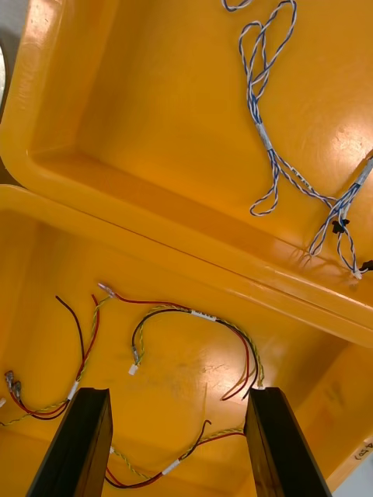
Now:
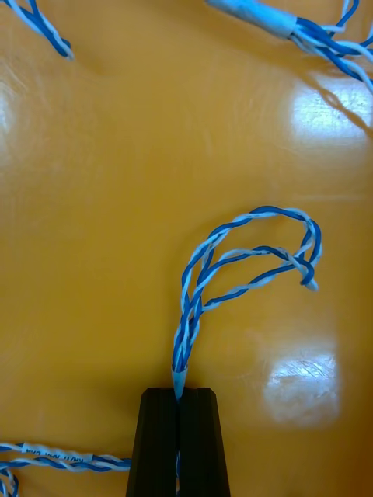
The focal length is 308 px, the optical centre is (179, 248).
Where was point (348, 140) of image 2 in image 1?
out of view
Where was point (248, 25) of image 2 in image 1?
out of view
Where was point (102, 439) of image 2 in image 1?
[319, 184]
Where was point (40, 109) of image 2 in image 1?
out of view
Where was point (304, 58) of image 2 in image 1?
out of view
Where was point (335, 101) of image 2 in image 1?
out of view
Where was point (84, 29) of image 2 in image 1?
out of view
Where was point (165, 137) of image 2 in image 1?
out of view
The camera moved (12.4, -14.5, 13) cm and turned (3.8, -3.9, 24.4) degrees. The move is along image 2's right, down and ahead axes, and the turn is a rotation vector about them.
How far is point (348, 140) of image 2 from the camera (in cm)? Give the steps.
Same point in image 1: out of view, so can't triangulate
Depth ~ 8.2 cm
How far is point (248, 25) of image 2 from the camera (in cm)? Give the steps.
Same point in image 1: out of view, so can't triangulate
Depth ~ 7.2 cm
